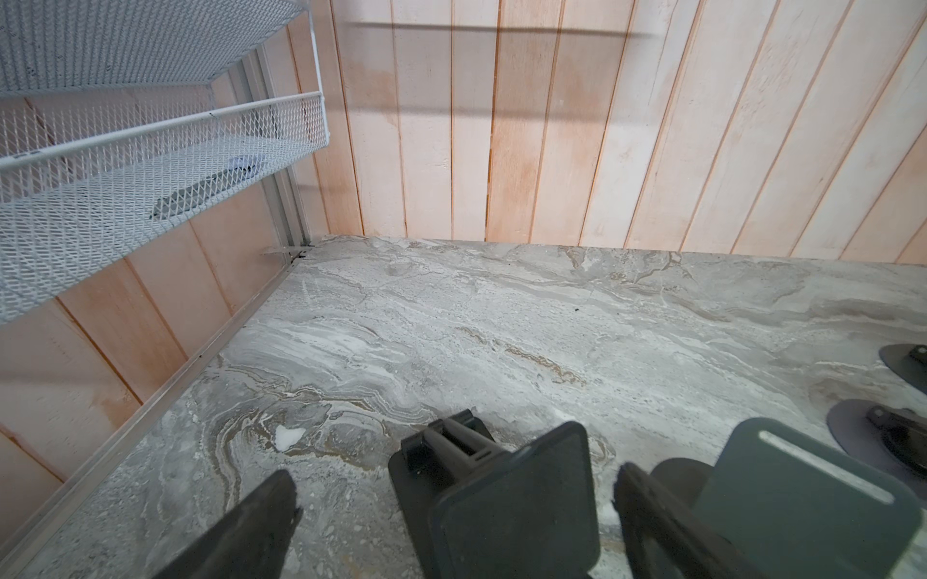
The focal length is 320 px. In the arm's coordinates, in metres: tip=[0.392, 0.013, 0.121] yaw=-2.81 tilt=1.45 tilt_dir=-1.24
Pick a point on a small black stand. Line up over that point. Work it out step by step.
Small black stand: pixel (500, 500)
Spot straight below the gripper: (455, 504)
Offset right in the image ≈ 0.016 m
Offset up in the image ≈ 0.005 m
Image right, in the arm's axes = (cos(yaw), sin(yaw)) = (cos(-2.81), sin(-2.81)) = (-0.946, -0.326)
Image up, in the arm's axes = (-sin(yaw), cos(yaw)) = (0.326, -0.946)
Move = offset right × image right + offset up × image up = 0.016 × (-0.946, -0.326) + 0.005 × (0.326, -0.946) = (-0.014, -0.010) m
Target = tip + move = (0.392, 0.013) + (-0.014, -0.010) = (0.378, 0.003) m
Distance to move = √((-0.014)² + (-0.010)²) = 0.017 m
Lined up before the move (within 0.02 m)? 0.017 < 0.02, so yes
